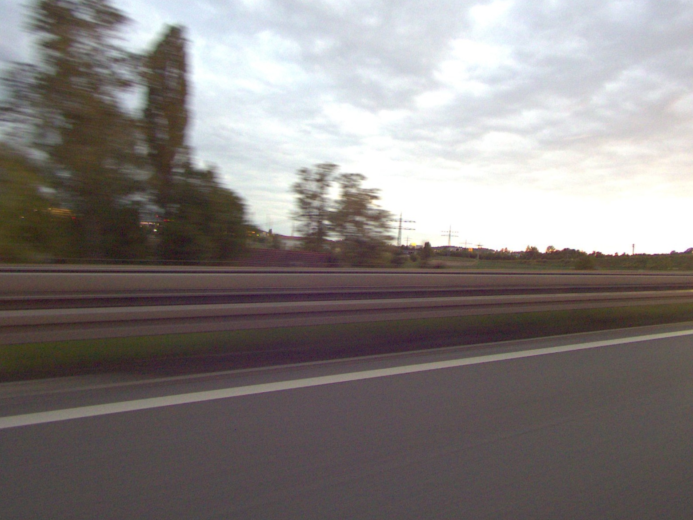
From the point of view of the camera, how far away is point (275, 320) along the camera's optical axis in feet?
20.3

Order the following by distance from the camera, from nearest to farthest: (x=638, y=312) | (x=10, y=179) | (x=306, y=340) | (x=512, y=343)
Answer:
(x=306, y=340) < (x=512, y=343) < (x=638, y=312) < (x=10, y=179)

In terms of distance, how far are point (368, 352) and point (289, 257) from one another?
49409 mm

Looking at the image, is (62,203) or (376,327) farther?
(62,203)

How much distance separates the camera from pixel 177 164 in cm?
5606

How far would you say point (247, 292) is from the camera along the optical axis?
9.09m

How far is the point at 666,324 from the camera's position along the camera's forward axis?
10.7 metres

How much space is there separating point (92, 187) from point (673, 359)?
51096mm

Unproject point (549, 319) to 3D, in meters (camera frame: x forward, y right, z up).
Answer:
(10.13, 4.74, -1.33)

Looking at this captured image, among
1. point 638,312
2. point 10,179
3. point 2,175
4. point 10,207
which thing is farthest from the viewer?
point 10,179

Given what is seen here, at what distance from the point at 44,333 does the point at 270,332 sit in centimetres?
300

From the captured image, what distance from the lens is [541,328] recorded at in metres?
9.15

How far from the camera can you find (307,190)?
69.6 metres

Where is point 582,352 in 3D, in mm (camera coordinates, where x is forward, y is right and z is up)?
(7358, 3999, -1502)

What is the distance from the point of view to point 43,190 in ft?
133

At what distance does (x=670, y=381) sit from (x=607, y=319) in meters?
5.52

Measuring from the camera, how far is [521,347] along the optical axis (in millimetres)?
7572

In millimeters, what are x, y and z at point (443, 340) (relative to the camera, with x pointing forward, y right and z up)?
(7626, 1708, -1345)

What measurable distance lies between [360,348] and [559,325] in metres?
5.40

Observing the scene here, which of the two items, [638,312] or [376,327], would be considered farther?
[638,312]

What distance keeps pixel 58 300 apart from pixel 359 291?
5944 mm

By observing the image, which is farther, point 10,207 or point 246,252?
point 246,252

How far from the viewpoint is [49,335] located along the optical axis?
4851mm
